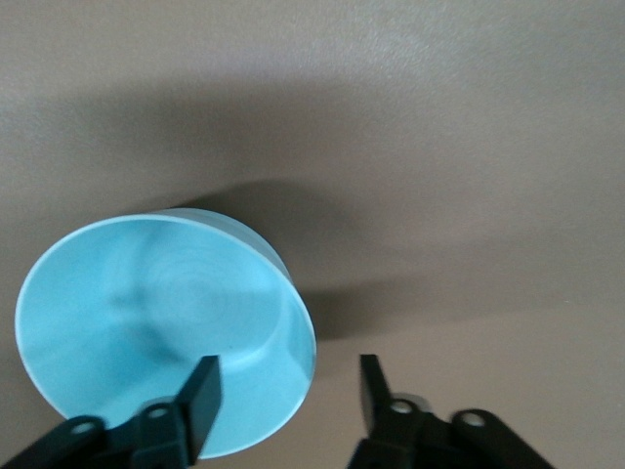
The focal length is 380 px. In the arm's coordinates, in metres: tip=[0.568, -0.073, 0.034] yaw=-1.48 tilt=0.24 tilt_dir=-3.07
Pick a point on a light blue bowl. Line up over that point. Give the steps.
Light blue bowl: at (138, 295)
Spot straight below the gripper: (291, 361)
Offset right in the picture ≈ -0.078 m
Offset up in the picture ≈ 0.019 m
Picture right, in the arm's axes = (cos(yaw), sin(yaw)) = (cos(-1.48), sin(-1.48)) = (0.091, -0.996)
Picture up, in the arm's axes = (-sin(yaw), cos(yaw)) = (0.996, 0.091)
Move = offset right · picture right + offset up · picture up = -0.078 · (0.091, -0.996) + 0.019 · (0.996, 0.091) = (0.012, 0.079) m
Target = tip + move = (0.568, -0.073) + (0.012, 0.079) = (0.580, 0.006) m
Distance to move = √(0.012² + 0.079²) = 0.080 m
Lined up to begin with (within 0.02 m)? 0.080 ≥ 0.02, so no
